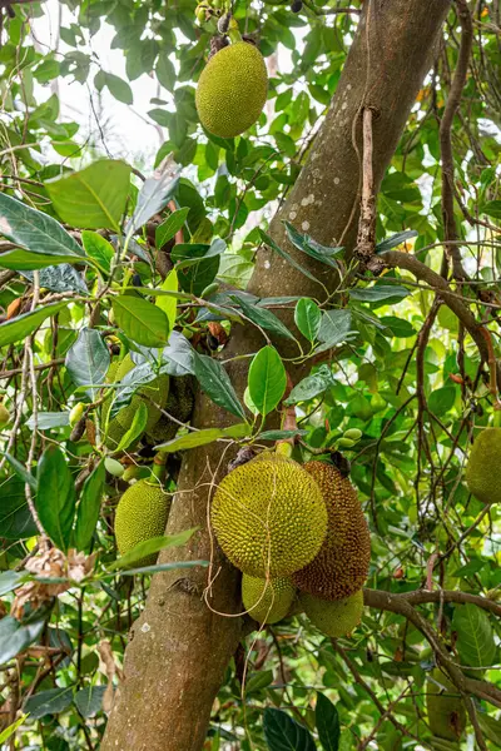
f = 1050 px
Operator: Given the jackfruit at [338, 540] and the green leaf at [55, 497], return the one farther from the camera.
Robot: the jackfruit
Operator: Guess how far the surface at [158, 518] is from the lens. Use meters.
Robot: 2.73 metres
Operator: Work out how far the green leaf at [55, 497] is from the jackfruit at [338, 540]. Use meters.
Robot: 0.96 metres
